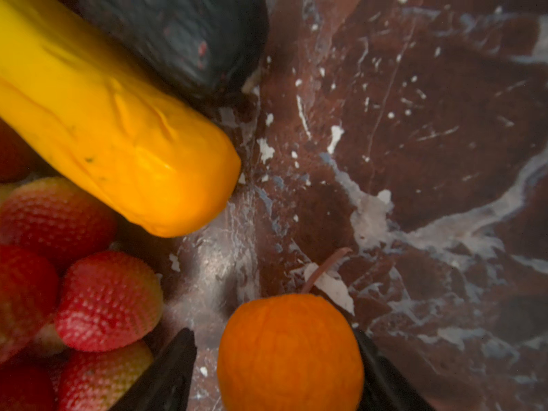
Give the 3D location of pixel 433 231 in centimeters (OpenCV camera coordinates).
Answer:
(6.2, 0.9, 9.2)

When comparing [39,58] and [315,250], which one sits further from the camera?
[315,250]

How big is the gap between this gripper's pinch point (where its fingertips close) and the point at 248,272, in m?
0.027

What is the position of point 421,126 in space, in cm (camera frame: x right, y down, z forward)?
(5.5, -2.8, 8.8)

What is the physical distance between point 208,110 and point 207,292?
7.8cm

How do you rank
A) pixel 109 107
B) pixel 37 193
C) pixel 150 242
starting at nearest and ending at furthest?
pixel 109 107, pixel 37 193, pixel 150 242

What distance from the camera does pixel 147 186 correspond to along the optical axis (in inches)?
2.52

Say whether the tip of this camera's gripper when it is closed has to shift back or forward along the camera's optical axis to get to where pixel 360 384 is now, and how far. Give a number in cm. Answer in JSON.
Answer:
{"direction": "back", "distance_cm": 2.4}

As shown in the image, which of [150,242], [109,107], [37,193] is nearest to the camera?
[109,107]

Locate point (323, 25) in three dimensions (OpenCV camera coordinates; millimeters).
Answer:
(19, -64, 88)

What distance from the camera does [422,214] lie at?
0.301ft

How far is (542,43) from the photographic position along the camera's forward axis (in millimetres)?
79

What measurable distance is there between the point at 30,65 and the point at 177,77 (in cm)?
3.9

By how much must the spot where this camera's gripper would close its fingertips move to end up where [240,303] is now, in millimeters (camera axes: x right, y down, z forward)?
(-12, -8, 15)

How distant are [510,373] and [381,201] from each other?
8.2 cm

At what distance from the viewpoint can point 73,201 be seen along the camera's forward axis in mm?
86

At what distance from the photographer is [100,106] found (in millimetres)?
60

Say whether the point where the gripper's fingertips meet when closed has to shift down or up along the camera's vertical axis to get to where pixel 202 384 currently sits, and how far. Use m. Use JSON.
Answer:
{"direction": "down", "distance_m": 0.036}

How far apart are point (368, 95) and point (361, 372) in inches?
3.52

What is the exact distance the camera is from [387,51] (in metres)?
0.086

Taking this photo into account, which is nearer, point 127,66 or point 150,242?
point 127,66

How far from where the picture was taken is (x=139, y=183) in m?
0.064

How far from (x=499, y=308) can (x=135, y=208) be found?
13.6 cm

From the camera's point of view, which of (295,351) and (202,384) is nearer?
(295,351)

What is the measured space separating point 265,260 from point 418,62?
3.66 inches

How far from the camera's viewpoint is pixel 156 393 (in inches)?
2.46

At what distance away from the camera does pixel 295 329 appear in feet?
0.227
